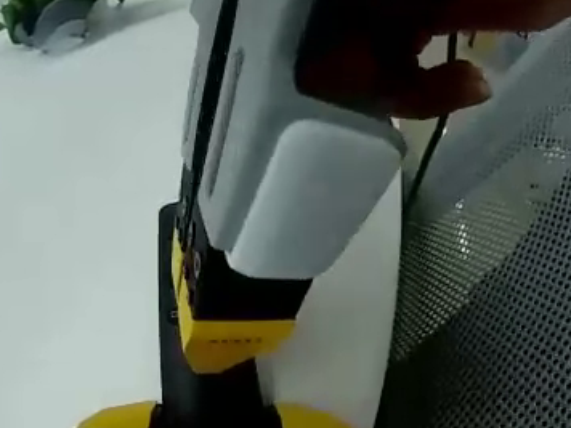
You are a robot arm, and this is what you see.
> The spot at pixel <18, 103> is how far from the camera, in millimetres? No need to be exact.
It's about 266 millimeters away.
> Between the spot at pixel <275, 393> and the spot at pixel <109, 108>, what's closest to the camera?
Pretty sure it's the spot at pixel <275, 393>.
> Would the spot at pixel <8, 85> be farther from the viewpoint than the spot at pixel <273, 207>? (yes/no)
yes
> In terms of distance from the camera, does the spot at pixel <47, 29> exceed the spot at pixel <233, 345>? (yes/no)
yes
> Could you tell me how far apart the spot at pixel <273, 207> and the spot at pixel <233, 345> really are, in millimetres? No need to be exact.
51 millimeters or so.
